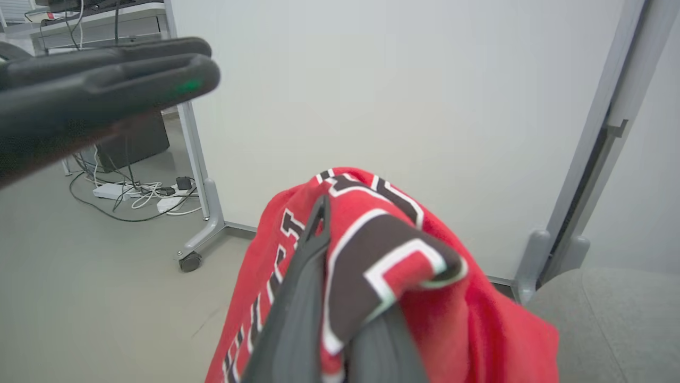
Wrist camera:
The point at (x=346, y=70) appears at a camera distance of 58.4cm.
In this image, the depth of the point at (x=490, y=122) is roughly 53.4cm.
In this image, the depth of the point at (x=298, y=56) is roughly 60.5cm.
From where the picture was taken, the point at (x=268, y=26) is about 59.9cm away.
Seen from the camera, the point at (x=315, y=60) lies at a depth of 59.6cm.
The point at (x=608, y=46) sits 42.0cm from the camera.
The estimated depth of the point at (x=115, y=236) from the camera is 98.8cm.
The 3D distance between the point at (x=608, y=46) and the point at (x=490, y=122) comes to 22.1cm.
